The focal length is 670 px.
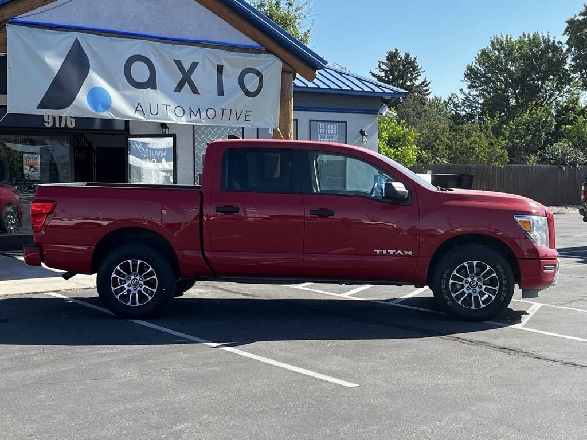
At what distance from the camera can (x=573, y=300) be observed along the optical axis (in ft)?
29.7

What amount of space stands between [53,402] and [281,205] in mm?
3458

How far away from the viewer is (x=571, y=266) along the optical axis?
12461mm

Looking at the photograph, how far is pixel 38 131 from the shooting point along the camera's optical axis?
44.4 ft

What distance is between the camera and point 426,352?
6.32m

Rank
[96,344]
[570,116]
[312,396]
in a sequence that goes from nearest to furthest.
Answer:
1. [312,396]
2. [96,344]
3. [570,116]

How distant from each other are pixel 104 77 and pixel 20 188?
3.67 meters

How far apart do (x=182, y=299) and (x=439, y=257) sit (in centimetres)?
357

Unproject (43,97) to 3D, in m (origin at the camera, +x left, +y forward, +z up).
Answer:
(3.95, 10.62, 1.94)

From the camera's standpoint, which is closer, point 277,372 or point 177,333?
point 277,372

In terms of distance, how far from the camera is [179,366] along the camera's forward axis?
5.80m

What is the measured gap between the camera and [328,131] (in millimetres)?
18625

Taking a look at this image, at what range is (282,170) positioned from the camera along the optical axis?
773 centimetres

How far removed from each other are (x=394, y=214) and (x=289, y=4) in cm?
2956

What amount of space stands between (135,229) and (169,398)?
3.24 meters

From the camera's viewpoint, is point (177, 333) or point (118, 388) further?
point (177, 333)

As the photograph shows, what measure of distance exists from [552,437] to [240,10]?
9814 mm

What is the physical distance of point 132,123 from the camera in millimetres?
14453

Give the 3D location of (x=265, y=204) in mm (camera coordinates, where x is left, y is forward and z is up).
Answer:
(320, 7574, 171)

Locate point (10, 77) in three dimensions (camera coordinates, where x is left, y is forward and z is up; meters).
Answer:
(4.39, 10.38, 2.20)

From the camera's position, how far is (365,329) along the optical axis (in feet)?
24.1

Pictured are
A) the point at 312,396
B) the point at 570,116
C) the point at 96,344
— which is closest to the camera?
the point at 312,396

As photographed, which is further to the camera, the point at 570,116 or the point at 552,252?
the point at 570,116
